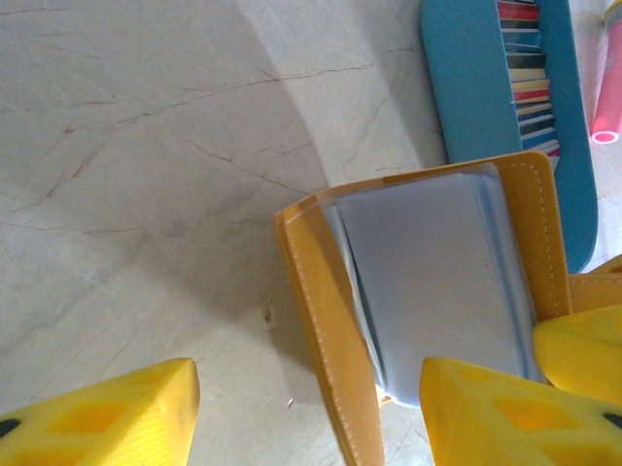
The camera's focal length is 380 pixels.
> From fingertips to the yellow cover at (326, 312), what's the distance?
2.1 cm
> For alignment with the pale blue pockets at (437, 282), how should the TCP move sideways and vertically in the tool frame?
4.2 cm right / 0.4 cm up
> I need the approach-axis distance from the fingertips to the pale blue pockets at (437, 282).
3.7 cm
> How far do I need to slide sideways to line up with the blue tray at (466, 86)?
8.1 cm right
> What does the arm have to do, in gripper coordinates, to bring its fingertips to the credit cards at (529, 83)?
13.3 cm right / 5.5 cm up / 17.4 cm forward
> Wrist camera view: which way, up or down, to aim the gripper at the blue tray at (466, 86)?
up
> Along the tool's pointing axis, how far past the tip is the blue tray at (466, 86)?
13.6 cm
